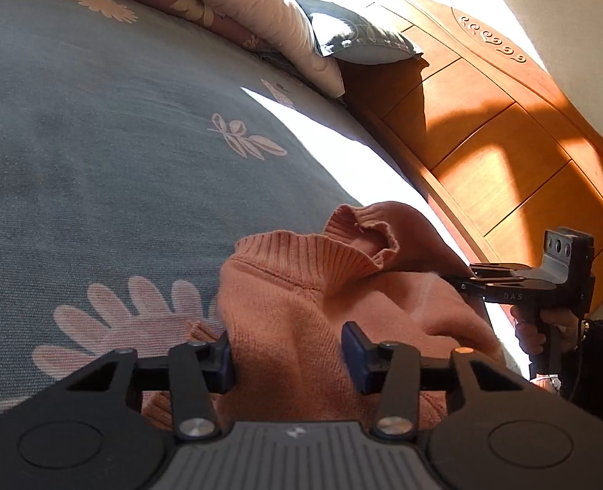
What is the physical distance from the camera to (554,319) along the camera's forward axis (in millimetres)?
299

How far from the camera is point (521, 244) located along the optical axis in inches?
30.76

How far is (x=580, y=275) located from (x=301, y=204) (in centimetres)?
33.3

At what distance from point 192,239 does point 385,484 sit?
0.199 m

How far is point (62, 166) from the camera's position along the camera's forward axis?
0.170m

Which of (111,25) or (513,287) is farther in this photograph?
(111,25)

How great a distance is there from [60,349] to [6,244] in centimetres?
5.9

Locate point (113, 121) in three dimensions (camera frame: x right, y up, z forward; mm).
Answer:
(-154, 102, 233)

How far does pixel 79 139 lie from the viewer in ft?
0.635

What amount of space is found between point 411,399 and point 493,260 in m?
0.889

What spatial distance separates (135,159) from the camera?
225mm

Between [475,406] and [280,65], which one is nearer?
[475,406]

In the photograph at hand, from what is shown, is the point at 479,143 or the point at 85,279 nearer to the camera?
the point at 85,279

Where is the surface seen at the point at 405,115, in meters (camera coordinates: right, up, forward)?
(0.342, 0.425, 1.009)

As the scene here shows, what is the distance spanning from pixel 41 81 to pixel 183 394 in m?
0.282

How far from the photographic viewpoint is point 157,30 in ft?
1.508

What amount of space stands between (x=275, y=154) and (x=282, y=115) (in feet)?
0.563

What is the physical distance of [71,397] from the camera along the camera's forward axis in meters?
0.059

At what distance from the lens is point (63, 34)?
25.4 centimetres

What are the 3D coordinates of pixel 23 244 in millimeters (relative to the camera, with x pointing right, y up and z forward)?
(-136, 1, 124)

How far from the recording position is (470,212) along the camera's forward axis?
87.7 cm

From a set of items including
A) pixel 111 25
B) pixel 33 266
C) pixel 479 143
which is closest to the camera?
pixel 33 266

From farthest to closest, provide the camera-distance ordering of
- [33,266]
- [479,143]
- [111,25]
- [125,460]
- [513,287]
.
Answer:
1. [479,143]
2. [111,25]
3. [513,287]
4. [33,266]
5. [125,460]
